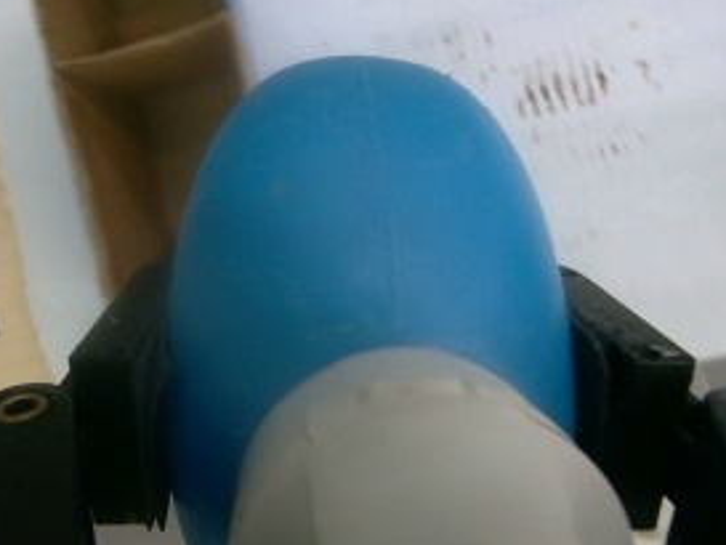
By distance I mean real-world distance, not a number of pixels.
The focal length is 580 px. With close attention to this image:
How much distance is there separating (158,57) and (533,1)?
0.299m

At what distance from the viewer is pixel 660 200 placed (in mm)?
486

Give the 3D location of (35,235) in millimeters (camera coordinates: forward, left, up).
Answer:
(451, 272, 31)

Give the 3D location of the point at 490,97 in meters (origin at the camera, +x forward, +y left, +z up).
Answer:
(0.462, -0.098, 0.138)

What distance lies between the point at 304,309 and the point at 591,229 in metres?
0.452

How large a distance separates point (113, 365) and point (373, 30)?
1.404 feet

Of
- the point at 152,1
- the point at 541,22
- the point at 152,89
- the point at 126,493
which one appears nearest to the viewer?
the point at 126,493

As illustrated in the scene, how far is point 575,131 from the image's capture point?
1.550ft

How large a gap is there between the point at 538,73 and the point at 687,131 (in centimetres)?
12.7

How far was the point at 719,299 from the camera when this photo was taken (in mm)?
501

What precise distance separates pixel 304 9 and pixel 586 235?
0.938ft

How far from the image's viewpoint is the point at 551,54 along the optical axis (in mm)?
463

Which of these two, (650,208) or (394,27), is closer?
(394,27)

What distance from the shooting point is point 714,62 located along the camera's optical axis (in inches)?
18.75

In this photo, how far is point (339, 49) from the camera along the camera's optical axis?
0.445 metres

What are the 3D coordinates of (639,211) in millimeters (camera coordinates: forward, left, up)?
(486, -218, 49)

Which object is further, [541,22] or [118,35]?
[541,22]

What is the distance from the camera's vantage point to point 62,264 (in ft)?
1.499

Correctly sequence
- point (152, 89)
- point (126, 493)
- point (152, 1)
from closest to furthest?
point (126, 493)
point (152, 89)
point (152, 1)

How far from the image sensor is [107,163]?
32.6 cm

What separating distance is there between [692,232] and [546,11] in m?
0.211

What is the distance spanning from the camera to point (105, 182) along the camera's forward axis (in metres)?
0.316
